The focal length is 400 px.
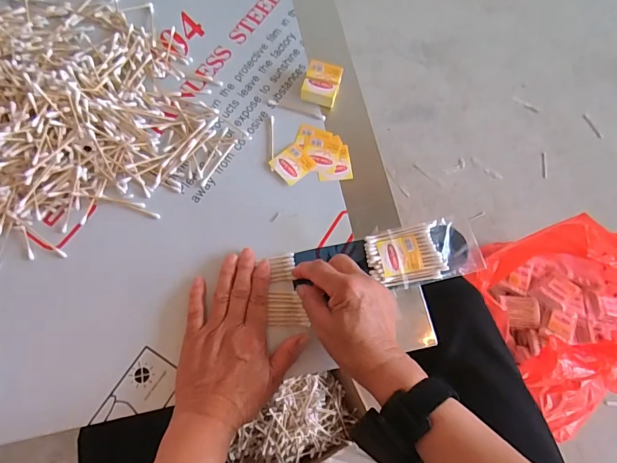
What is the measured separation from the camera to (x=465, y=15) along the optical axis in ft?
3.775

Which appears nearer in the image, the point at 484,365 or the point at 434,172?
the point at 484,365

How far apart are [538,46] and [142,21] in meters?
1.077

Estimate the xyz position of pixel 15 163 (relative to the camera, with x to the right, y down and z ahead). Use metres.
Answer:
(-0.300, -0.070, 0.404)

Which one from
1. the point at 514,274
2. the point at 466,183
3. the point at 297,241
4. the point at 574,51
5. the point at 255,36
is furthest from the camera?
the point at 574,51

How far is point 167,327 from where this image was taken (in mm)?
400

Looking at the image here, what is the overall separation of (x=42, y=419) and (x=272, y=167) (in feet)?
1.080

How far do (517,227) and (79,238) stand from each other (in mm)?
918

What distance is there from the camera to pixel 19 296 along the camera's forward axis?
392 millimetres

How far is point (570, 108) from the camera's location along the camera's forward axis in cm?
104.1

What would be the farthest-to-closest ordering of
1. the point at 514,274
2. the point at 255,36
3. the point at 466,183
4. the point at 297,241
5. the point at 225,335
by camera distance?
the point at 466,183
the point at 514,274
the point at 255,36
the point at 297,241
the point at 225,335

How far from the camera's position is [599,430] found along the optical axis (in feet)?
2.688

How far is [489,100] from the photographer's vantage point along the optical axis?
1.054m

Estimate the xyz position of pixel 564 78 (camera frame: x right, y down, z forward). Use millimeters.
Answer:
(680, -406, 1075)

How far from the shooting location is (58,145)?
41.2cm

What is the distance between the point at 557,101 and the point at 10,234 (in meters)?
1.198

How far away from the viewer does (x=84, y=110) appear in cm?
41.7

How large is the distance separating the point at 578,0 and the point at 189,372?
144.0 cm

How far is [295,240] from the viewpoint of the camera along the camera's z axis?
435 millimetres

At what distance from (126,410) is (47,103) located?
31.8 cm

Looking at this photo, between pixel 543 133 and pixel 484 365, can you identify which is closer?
pixel 484 365

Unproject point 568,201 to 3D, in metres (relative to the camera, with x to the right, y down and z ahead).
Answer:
(0.623, -0.072, 0.972)

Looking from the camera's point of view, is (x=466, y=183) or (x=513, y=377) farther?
(x=466, y=183)
